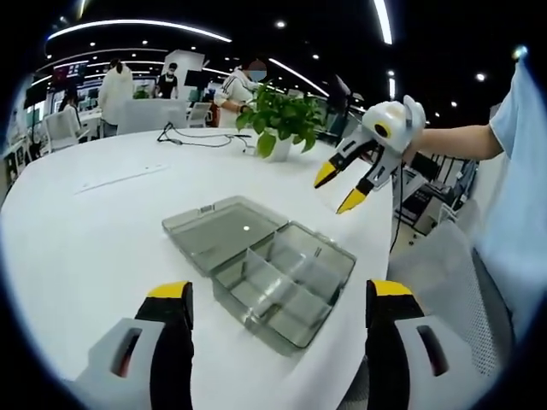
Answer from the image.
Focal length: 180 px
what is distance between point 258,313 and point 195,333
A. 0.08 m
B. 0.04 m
A

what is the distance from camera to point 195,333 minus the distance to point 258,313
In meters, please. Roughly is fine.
-0.04 m.

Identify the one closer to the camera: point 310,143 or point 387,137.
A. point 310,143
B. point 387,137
B

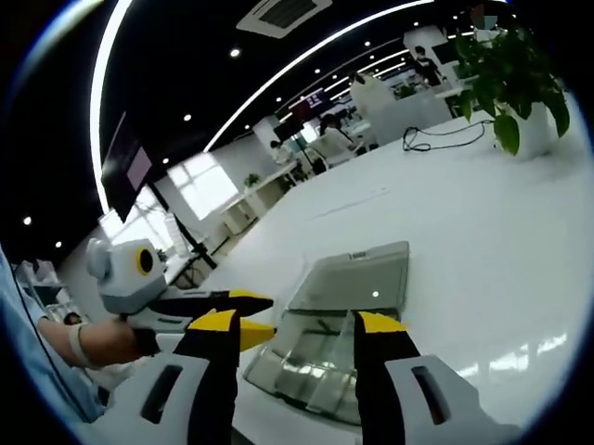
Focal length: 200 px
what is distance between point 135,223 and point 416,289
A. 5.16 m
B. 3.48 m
A

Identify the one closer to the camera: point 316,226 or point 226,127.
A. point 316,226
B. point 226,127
A

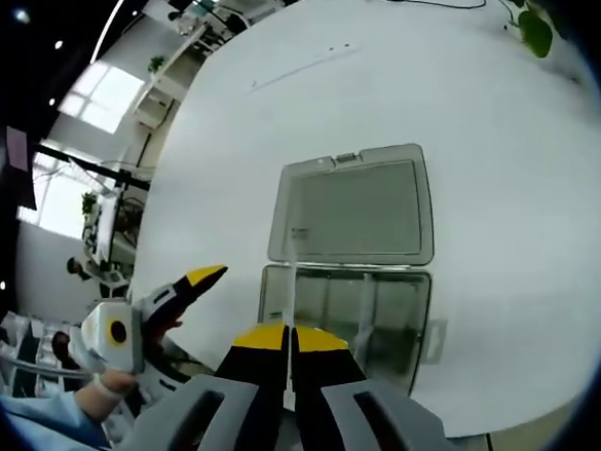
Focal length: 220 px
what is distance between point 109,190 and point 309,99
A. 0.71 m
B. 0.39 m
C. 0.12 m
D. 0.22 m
A

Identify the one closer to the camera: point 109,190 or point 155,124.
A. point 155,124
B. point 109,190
B

